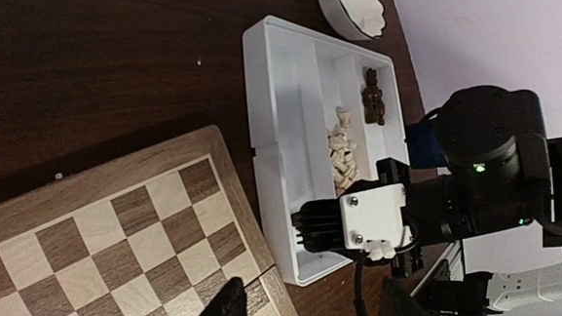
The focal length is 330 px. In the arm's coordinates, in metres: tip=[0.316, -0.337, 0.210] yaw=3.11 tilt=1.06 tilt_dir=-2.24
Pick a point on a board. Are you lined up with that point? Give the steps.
Board: at (110, 256)
Going straight down, the gripper lands at: (140, 250)
Offset right in the image ≈ -0.023 m
Offset up in the image ≈ -0.007 m
Image right, in the arm's axes = (cos(yaw), sin(yaw)) = (cos(3.11), sin(3.11)) = (-1.000, 0.032)
Image up, in the arm's axes = (-sin(yaw), cos(yaw)) = (-0.032, -1.000)
Move = offset right × image right + offset up × image up = -0.023 × (-1.000, 0.032) + (-0.007) × (-0.032, -1.000) = (0.023, 0.006) m
New position = tip + move = (0.316, -0.337) + (0.023, 0.006) = (0.339, -0.331) m
Length of the move = √(0.023² + 0.006²) = 0.024 m
Lined up (within 0.02 m)? 0.024 ≥ 0.02, so no
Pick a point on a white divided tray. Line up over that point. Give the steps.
White divided tray: at (305, 74)
Going straight down, the gripper lands at: (140, 250)
Offset right in the image ≈ 0.172 m
Offset up in the image ≈ 0.208 m
Image right, in the arm's axes = (cos(yaw), sin(yaw)) = (cos(3.11), sin(3.11)) = (-1.000, 0.032)
Image up, in the arm's axes = (-sin(yaw), cos(yaw)) = (-0.032, -1.000)
Move = offset right × image right + offset up × image up = 0.172 × (-1.000, 0.032) + 0.208 × (-0.032, -1.000) = (-0.179, -0.202) m
New position = tip + move = (0.316, -0.337) + (-0.179, -0.202) = (0.137, -0.539) m
Length of the move = √((-0.179)² + (-0.202)²) = 0.270 m
Lined up already (within 0.02 m)? 0.270 ≥ 0.02, so no
